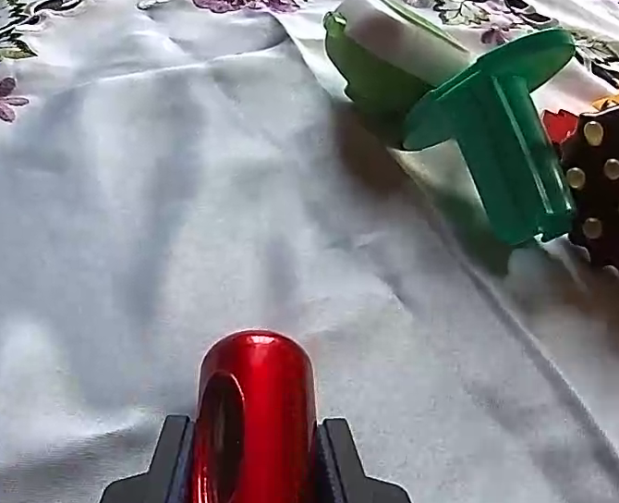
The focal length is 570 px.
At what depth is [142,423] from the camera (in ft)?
0.399

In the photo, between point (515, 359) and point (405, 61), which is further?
point (405, 61)

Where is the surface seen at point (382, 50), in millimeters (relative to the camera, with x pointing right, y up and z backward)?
(27, 71, -191)

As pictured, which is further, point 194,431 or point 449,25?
point 449,25

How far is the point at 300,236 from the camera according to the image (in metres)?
0.172

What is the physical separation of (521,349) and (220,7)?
0.719 feet

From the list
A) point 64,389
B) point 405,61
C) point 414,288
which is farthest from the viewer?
point 405,61

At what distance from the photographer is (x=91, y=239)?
157 mm

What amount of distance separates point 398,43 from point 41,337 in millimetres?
150

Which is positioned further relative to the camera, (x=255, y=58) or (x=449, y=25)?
(x=449, y=25)

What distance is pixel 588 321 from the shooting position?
17.1 cm

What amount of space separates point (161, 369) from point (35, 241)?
2.26 inches

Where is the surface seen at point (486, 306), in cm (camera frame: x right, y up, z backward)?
(5.4, -1.6, -16.6)

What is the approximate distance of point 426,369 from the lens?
0.483ft

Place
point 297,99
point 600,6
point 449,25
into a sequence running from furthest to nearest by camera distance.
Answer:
1. point 600,6
2. point 449,25
3. point 297,99

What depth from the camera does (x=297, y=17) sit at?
0.915 feet

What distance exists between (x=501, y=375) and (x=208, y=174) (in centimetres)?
11.1

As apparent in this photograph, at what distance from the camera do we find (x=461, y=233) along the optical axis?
0.612 feet

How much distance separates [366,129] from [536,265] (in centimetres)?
8.3

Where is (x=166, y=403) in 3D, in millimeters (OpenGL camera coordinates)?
(-33, -36, -126)

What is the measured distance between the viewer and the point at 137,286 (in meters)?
0.149

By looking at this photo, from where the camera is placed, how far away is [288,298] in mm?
155

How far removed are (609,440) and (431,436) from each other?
5.7 cm
